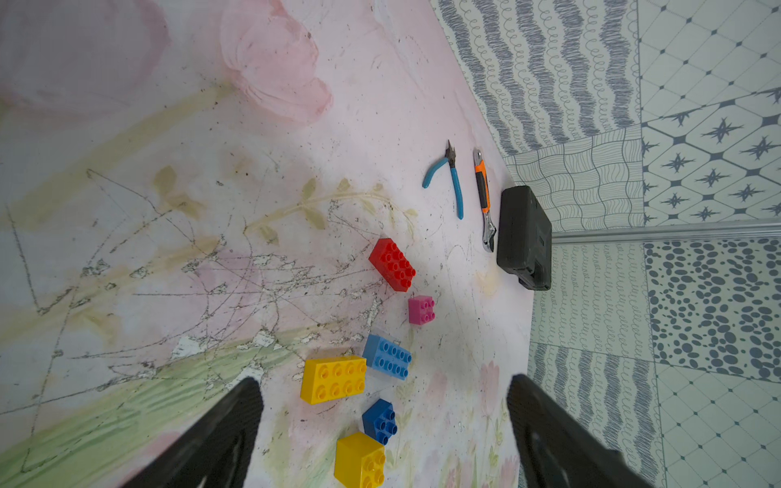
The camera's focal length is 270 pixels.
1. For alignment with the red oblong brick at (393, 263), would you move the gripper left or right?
Right.
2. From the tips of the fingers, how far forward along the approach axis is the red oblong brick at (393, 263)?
0.216 meters from the fingertips.
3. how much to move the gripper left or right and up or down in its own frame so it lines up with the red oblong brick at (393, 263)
Shift 0.010 meters to the right and 0.085 meters down.
